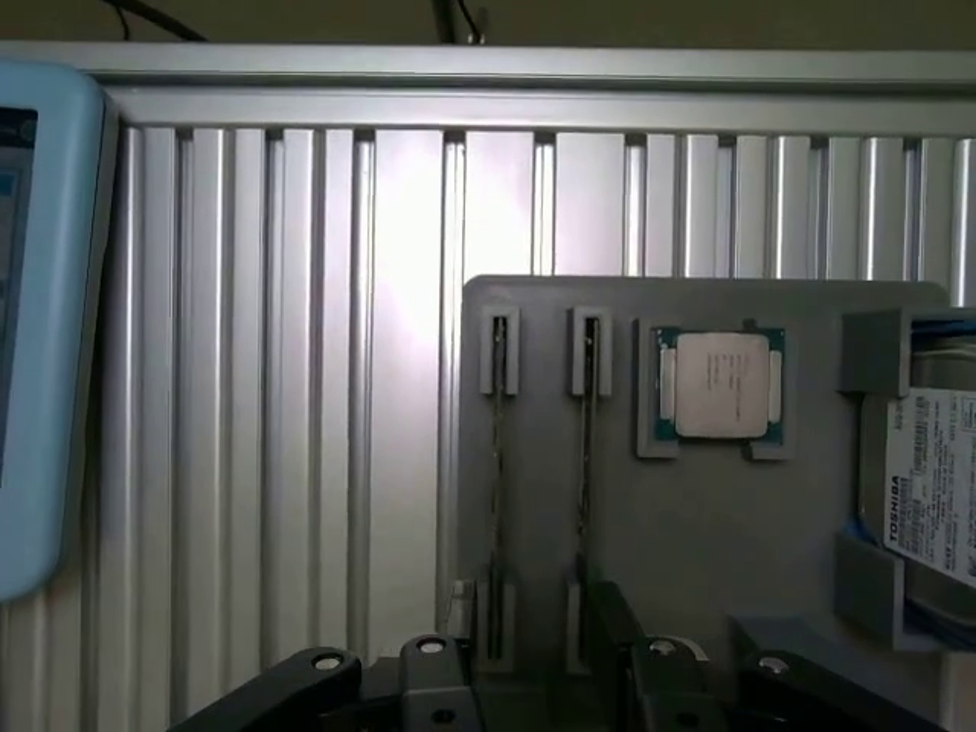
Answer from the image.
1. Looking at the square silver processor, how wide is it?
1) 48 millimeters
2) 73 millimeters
1
